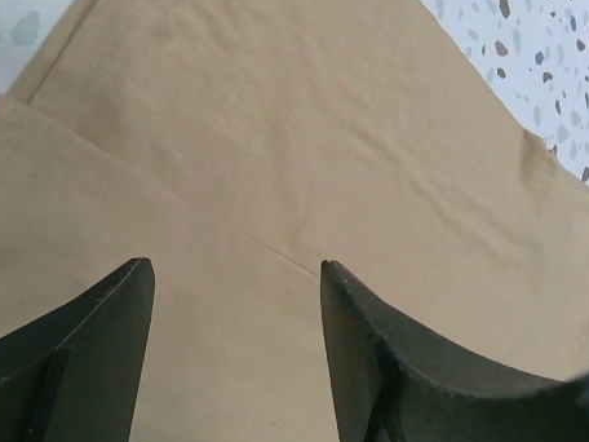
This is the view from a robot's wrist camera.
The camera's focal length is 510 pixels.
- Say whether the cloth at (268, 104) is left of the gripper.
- nope
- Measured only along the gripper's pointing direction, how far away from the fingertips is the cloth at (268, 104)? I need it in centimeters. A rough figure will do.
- 15 centimetres.
